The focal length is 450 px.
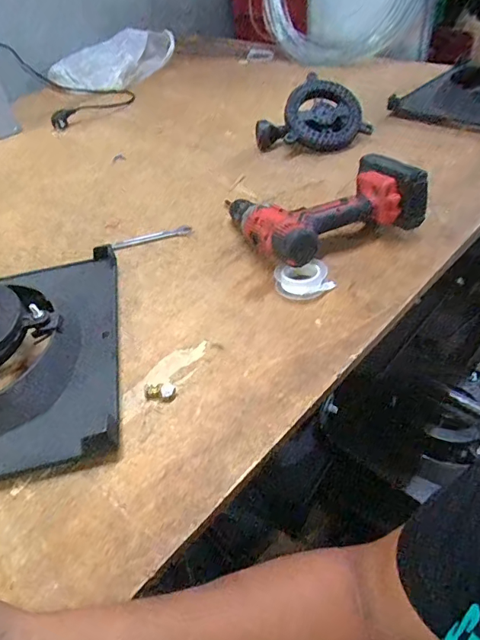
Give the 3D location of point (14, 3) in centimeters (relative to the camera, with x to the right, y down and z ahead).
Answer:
(-60.9, -85.7, 121.0)

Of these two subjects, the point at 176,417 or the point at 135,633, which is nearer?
the point at 135,633

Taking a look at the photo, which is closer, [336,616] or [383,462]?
[336,616]

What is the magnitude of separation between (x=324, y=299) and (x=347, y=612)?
0.991ft

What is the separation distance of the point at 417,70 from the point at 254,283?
65.1 cm

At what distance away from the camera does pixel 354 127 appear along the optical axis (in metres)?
0.765

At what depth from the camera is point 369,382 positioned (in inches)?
29.39

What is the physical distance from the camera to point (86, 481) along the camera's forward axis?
0.384 meters

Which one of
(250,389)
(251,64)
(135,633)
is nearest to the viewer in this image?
(135,633)

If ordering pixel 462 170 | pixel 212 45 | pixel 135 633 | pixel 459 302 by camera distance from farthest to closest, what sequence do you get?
1. pixel 212 45
2. pixel 459 302
3. pixel 462 170
4. pixel 135 633

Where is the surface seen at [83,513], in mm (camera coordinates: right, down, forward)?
(-128, 159, 366)

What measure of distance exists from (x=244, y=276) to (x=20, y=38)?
1209 mm

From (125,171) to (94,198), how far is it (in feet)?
0.318

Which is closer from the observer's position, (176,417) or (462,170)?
(176,417)

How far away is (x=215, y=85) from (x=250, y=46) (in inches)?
16.38

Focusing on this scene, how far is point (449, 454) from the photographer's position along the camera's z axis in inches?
26.36

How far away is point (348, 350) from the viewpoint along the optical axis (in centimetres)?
45.2

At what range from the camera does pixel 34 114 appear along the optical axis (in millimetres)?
1105

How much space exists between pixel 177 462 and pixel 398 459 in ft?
1.443

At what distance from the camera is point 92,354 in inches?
18.33

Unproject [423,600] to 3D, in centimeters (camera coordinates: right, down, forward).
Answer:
(10.5, 16.1, 25.7)

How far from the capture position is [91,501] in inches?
14.66

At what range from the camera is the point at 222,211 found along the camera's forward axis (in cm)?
65.9
